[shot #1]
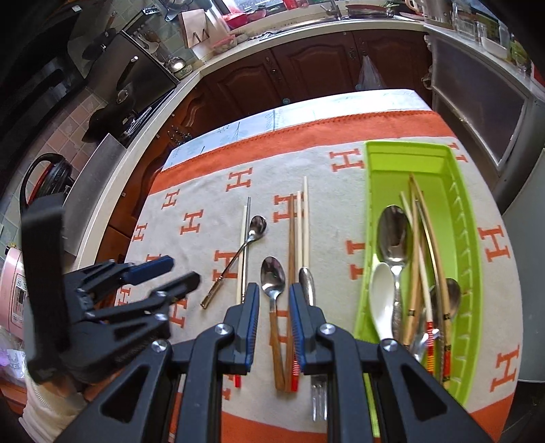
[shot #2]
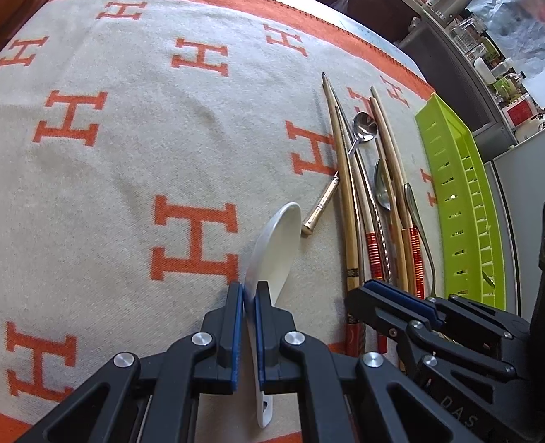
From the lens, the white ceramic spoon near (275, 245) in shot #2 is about 12.5 cm away.
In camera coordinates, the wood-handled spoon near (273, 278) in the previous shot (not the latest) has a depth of 22.6 cm.
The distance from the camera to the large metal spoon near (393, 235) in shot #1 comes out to 18.0 cm.
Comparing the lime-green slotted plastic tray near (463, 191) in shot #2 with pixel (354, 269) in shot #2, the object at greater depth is the lime-green slotted plastic tray near (463, 191) in shot #2.
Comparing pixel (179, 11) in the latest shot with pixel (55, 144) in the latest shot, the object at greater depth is pixel (179, 11) in the latest shot.
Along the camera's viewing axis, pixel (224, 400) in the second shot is 10.8 cm out.
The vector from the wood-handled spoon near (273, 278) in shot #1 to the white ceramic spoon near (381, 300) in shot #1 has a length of 11.8 cm.
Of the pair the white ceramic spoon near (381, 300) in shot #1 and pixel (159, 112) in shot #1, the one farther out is pixel (159, 112) in shot #1.
